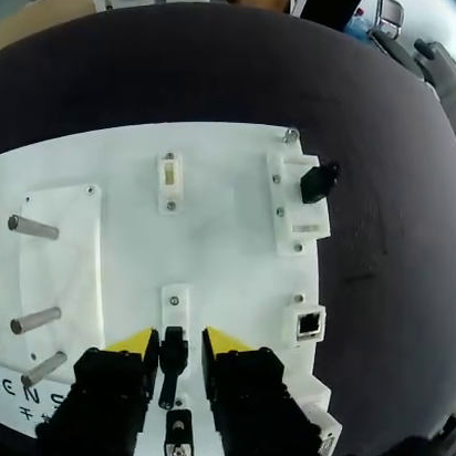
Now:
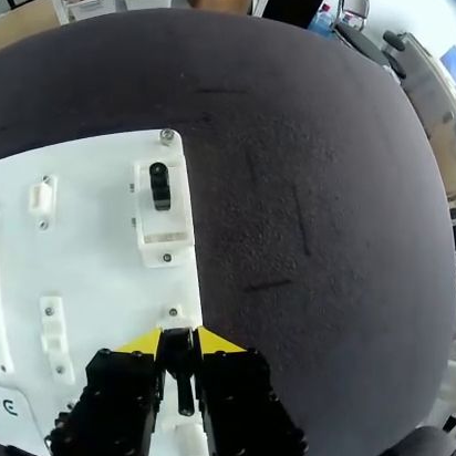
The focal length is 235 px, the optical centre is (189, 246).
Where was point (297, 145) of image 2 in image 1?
[377, 157]
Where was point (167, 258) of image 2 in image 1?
[298, 248]
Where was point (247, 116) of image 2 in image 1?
[341, 126]
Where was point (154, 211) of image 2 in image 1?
[300, 204]
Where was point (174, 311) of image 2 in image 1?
[300, 298]
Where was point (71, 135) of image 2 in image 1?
[186, 117]
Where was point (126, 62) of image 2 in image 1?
[228, 54]
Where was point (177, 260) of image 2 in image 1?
[306, 250]
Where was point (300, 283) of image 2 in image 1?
[380, 277]
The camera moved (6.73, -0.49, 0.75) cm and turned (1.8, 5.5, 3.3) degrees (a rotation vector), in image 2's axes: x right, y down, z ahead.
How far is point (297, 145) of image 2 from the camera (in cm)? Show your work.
In image 1: (377, 157)
Lens distortion: too large to triangulate
Depth ≈ 16.5 cm
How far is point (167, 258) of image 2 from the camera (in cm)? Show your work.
In image 1: (298, 248)
Lens distortion: too large to triangulate
Depth ≈ 13.5 cm
